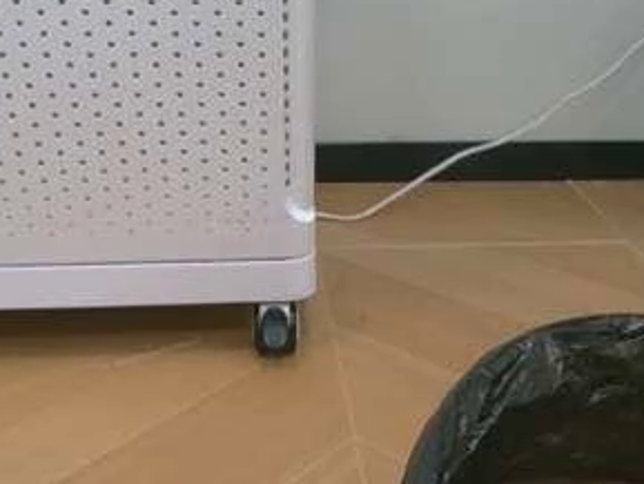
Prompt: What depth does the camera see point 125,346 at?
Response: 0.859 meters, roughly.

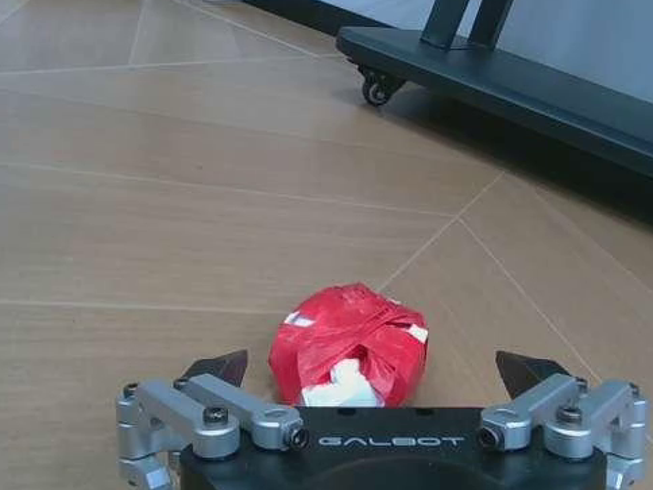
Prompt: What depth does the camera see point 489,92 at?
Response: 0.572 meters, roughly.

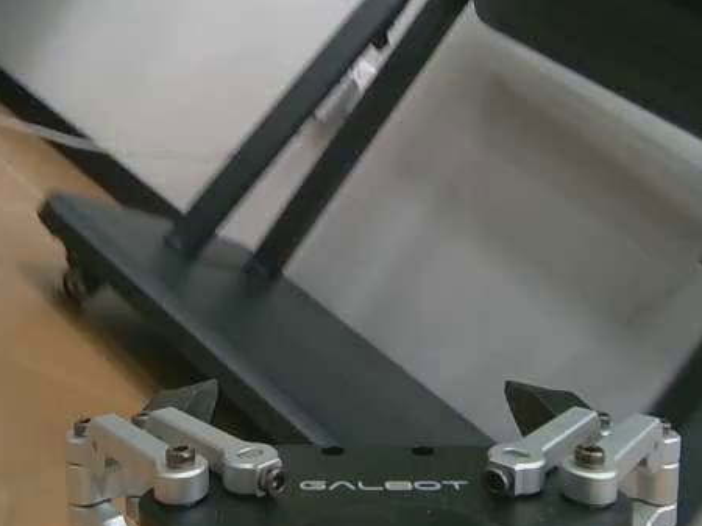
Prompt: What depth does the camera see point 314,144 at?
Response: 0.986 meters, roughly.

